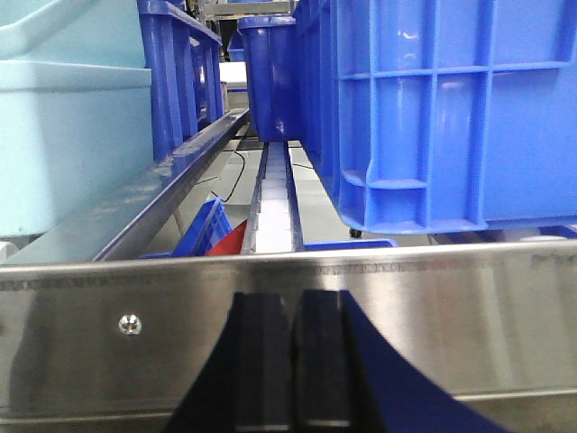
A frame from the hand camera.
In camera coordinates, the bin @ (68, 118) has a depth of 288 millimetres.
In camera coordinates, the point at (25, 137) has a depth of 251 millimetres.
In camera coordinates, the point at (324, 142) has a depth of 349 millimetres.
